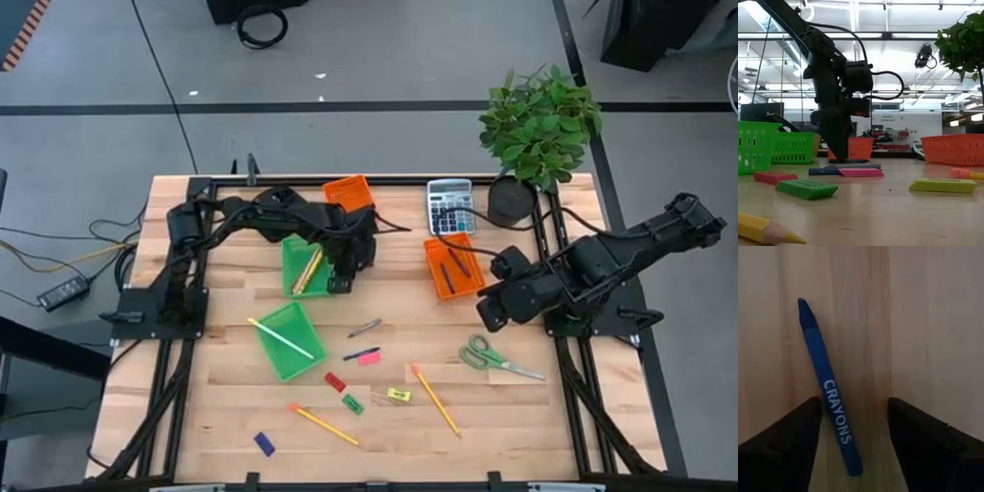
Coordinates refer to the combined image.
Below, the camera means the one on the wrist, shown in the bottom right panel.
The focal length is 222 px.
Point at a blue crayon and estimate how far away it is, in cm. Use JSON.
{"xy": [824, 385], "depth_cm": 9.8}
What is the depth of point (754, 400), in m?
0.101
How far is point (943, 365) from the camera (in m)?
0.105
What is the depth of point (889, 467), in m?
0.109
